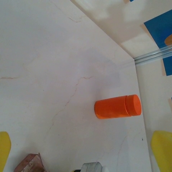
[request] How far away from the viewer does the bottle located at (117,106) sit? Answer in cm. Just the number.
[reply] 34.0
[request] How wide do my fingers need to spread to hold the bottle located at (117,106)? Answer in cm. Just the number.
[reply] 4.9
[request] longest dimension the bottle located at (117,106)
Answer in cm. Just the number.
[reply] 11.6
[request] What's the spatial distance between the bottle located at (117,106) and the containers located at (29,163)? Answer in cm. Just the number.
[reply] 22.6
